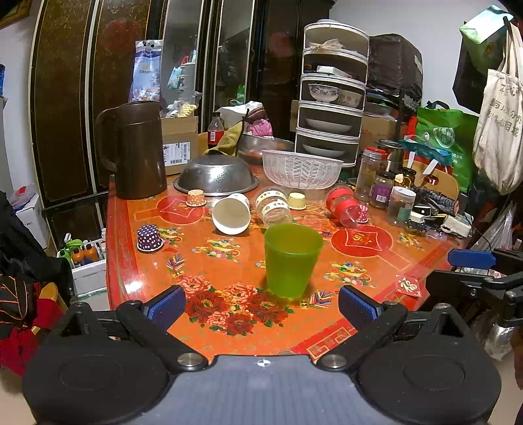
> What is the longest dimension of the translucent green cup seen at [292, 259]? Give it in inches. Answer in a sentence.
In real life, the translucent green cup seen at [292, 259] is about 4.0 inches long.
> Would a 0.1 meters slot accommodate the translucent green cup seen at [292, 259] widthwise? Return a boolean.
True
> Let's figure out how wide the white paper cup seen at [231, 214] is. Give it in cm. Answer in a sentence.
A grasp on the white paper cup seen at [231, 214] requires a jaw opening of about 7.3 centimeters.
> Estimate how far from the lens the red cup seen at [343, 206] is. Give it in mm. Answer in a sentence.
In this image, the depth of the red cup seen at [343, 206] is roughly 491 millimeters.
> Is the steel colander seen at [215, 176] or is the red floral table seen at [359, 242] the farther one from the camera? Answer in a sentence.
Of the pair the steel colander seen at [215, 176] and the red floral table seen at [359, 242], the one farther out is the steel colander.
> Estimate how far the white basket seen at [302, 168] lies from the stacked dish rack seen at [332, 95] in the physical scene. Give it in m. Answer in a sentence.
The distance separating the stacked dish rack seen at [332, 95] and the white basket seen at [302, 168] is roughly 0.311 meters.
